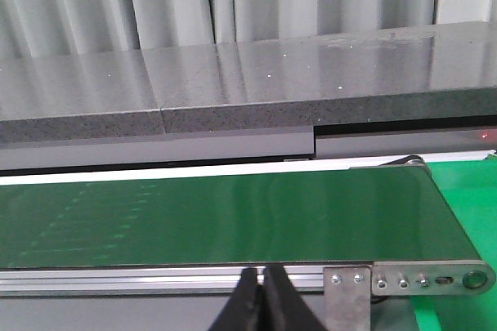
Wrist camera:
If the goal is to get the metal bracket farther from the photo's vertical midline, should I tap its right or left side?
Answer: Left
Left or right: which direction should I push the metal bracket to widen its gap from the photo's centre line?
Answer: Right
